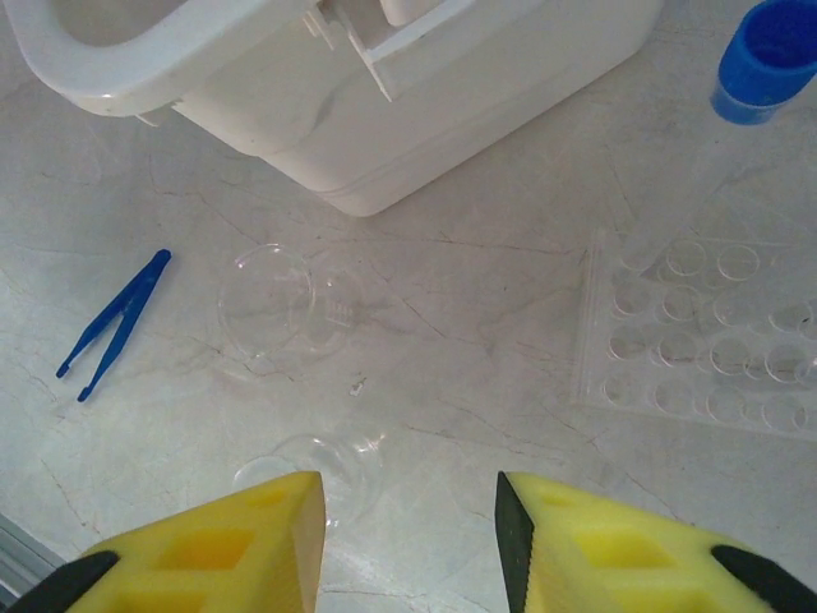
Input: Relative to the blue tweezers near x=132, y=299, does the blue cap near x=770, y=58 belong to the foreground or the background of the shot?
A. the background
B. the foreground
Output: B
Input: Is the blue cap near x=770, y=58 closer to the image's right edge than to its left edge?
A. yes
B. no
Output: A
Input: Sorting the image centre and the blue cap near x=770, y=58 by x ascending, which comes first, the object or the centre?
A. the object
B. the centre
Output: B
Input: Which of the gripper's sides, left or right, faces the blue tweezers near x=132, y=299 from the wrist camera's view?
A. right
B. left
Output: B
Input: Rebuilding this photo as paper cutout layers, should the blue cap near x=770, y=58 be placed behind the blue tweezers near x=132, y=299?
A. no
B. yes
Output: A
